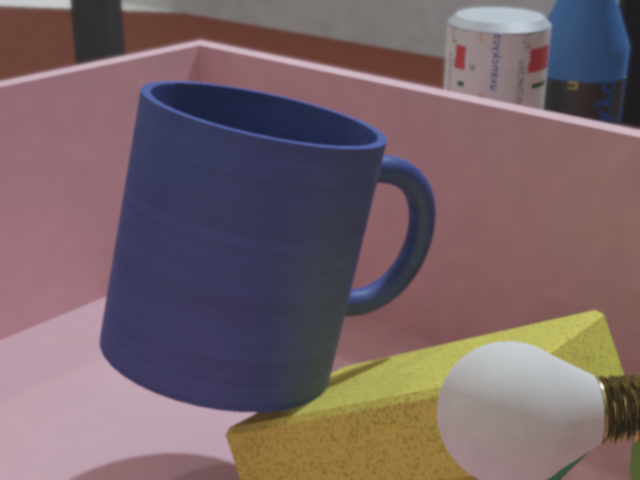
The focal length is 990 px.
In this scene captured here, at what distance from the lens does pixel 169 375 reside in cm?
30.5

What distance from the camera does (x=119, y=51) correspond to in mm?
1794

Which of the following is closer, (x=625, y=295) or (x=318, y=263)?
(x=318, y=263)

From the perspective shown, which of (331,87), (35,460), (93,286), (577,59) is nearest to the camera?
(35,460)

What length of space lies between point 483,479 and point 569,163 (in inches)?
7.18

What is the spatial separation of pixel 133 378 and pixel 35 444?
0.097 m

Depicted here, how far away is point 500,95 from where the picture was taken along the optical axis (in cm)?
50.3

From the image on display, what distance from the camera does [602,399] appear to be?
23.7 cm

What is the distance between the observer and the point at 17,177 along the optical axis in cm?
44.4

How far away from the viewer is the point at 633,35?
1.762m

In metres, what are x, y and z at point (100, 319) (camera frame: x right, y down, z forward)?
(-0.106, 0.038, 0.480)

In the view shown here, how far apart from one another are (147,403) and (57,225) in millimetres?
107

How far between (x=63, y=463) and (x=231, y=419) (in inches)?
2.67

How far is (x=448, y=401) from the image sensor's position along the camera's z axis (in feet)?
0.781

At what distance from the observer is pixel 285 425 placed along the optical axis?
1.020 feet

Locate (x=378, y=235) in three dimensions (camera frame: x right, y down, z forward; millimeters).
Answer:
(27, -2, 465)

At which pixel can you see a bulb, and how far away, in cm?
(530, 412), 22.7 cm
